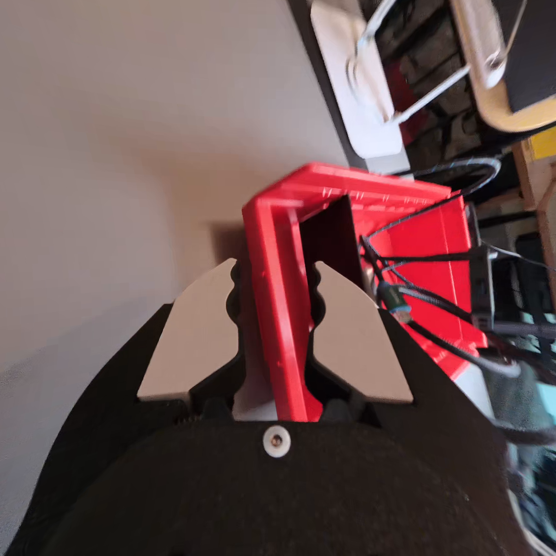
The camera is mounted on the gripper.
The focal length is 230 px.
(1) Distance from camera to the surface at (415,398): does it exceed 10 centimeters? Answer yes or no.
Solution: No
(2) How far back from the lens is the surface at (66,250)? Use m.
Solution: ~0.161 meters
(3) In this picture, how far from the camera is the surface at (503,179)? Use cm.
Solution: ~116.9 centimeters
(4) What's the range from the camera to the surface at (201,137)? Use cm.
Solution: ~22.5 centimeters
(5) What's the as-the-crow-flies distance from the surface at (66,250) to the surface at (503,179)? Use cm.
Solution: ~169.4 centimeters
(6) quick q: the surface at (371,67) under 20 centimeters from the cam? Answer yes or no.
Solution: No
